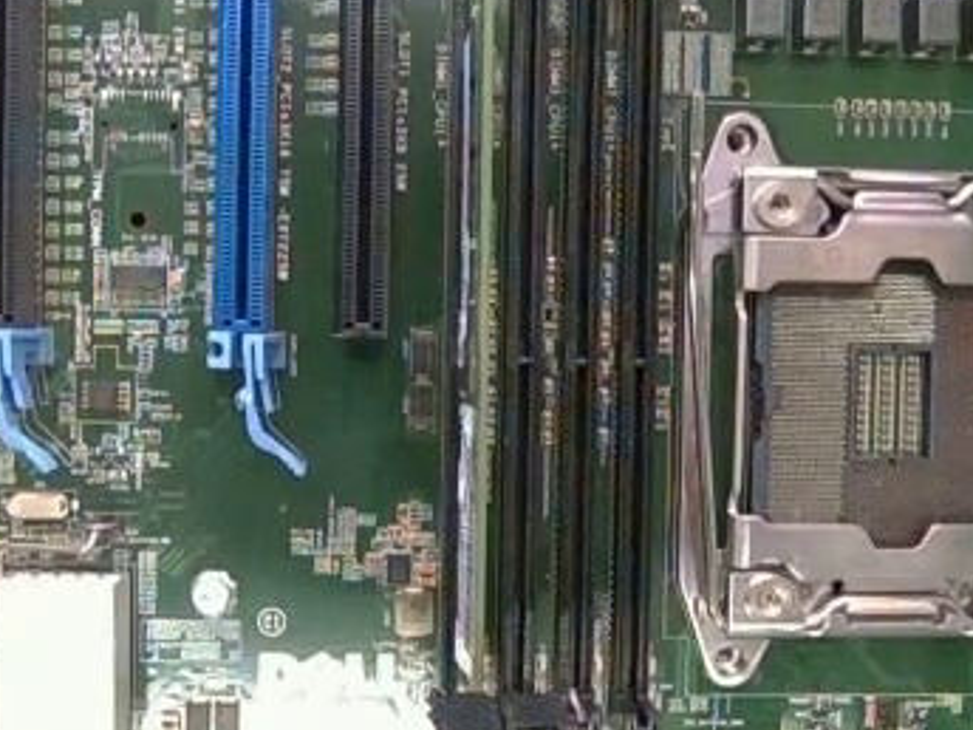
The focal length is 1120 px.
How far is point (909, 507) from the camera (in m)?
0.20
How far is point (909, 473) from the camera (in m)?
0.20
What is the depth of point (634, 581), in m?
0.20
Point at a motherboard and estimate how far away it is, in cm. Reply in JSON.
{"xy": [315, 213], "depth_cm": 19.8}
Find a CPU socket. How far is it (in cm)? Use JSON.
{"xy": [898, 473], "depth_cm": 20.1}
